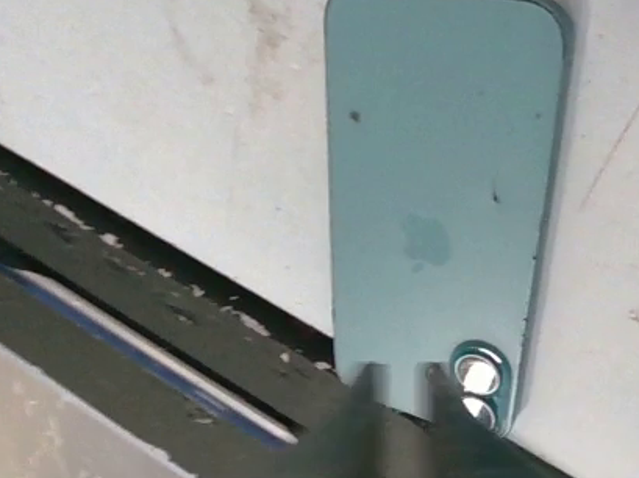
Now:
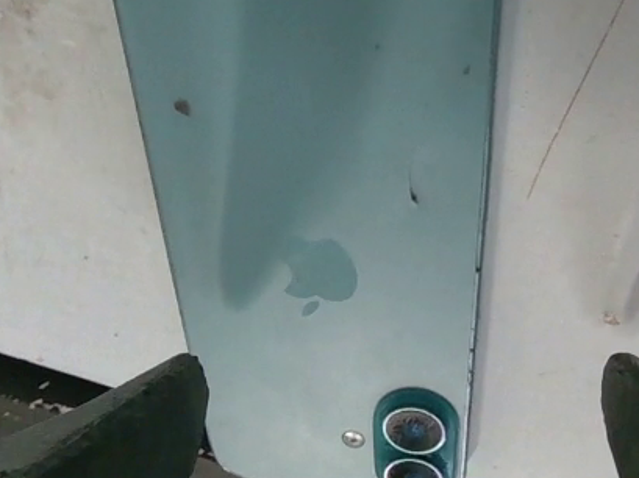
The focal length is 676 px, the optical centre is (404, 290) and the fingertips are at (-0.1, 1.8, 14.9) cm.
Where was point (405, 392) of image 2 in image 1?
[474, 343]
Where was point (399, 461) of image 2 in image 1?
[464, 397]
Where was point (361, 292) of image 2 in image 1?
[453, 261]
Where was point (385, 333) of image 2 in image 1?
[465, 295]
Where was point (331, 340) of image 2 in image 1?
[428, 294]
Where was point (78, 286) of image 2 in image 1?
[270, 228]
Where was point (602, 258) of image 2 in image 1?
[632, 266]
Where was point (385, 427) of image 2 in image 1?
[456, 367]
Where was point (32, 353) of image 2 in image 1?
[231, 272]
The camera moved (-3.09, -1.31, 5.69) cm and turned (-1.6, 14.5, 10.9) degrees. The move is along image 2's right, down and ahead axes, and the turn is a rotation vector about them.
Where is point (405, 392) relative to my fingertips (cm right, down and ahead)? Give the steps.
In image 1: (474, 343)
Lens distortion: small
Without the rotation = (474, 343) rotated by (1.6, -14.5, -10.9) degrees = (310, 326)
Parallax in x = 310 - 405 = -95 px
Pixels from centre = 310 - 404 = -94 px
Depth = (focal length × move right - pixels from centre × move ahead) / parallax = (676 × (-3.09) - (-94) × 5.69) / (-95) = (-2088.84 - (-534.86)) / (-95) = -1553.98 / (-95) = 16.4 cm
Right of the camera = (x - centre x) × depth / focal length = (405 - 404) × 16.4 / 676 = 0.0 cm
Down from the camera = (y - centre y) × depth / focal length = (392 - 290) × 16.4 / 676 = 2.5 cm
Offset = (right, down, depth) - fingertips = (0.0, 2.5, 16.4) - (-0.1, 1.8, 14.9) = (0.1, 0.7, 1.5) cm
Between the fingers? maybe
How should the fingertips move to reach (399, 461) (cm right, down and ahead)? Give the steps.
In image 1: (464, 397)
Lens distortion: small
Without the rotation = (464, 397) rotated by (1.6, -14.5, -10.9) degrees = (310, 381)
Parallax in x = 310 - 399 = -89 px
Pixels from centre = 310 - 404 = -94 px
Depth = (focal length × move right - pixels from centre × move ahead) / parallax = (676 × (-3.09) - (-94) × 5.69) / (-89) = (-2088.84 - (-534.86)) / (-89) = -1553.98 / (-89) = 17.5 cm
Right of the camera = (x - centre x) × depth / focal length = (399 - 404) × 17.5 / 676 = -0.1 cm
Down from the camera = (y - centre y) × depth / focal length = (461 - 290) × 17.5 / 676 = 4.4 cm
Offset = (right, down, depth) - fingertips = (-0.1, 4.4, 17.5) - (-0.1, 1.8, 14.9) = (0.0, 2.6, 2.6) cm
Between the fingers? no
